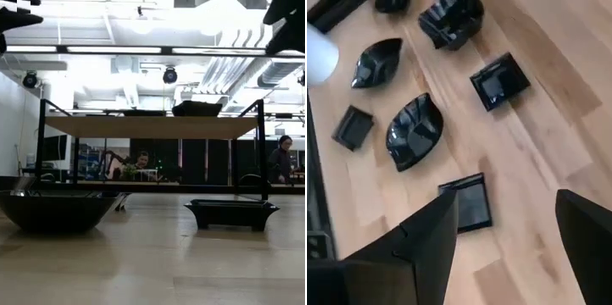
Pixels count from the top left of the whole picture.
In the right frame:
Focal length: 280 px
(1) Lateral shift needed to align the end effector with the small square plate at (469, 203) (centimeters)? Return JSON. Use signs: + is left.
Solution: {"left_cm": 2.9}
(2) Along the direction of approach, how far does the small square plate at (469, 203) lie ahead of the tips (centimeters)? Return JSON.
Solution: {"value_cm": 18.7}
